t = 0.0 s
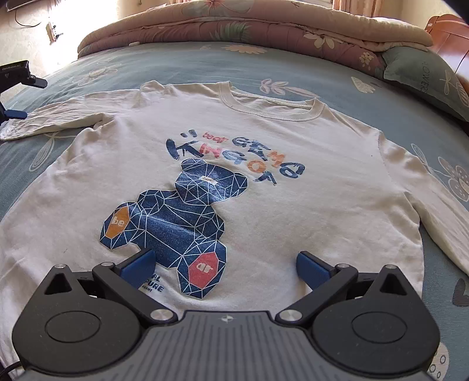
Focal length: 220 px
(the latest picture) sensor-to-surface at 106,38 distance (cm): 85.1
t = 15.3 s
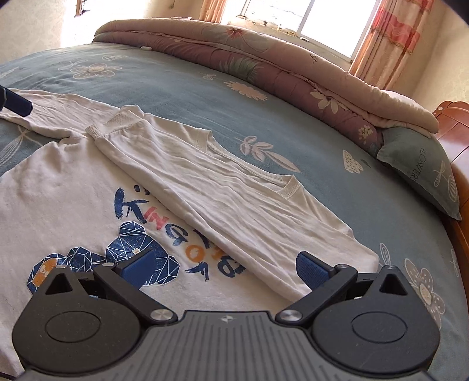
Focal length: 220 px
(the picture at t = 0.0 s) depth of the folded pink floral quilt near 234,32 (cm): 67.3
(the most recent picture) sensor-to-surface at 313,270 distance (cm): 10.7
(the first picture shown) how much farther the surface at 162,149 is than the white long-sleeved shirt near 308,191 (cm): 4.1
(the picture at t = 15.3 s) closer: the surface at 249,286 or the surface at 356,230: surface at 249,286
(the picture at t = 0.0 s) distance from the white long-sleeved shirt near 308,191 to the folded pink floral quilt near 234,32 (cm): 81.9
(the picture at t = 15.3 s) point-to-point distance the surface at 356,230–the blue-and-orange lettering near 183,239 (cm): 26.3
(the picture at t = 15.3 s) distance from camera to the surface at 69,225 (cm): 16.2
